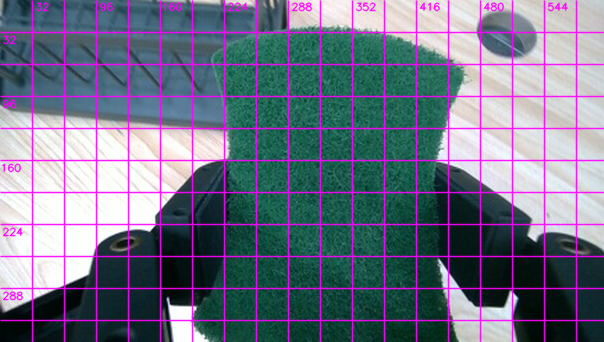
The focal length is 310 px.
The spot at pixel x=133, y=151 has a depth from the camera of 24.8 cm.
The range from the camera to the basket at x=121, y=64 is 24.4 cm.
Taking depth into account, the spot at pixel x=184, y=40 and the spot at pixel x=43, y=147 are 17.2 cm apart.
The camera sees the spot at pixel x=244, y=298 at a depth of 8.4 cm.
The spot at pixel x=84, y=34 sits 17.8 cm from the camera.
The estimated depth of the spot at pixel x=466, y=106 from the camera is 25.1 cm.
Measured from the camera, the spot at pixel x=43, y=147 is 25.2 cm away.
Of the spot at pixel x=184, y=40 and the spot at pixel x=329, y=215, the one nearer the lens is the spot at pixel x=329, y=215.
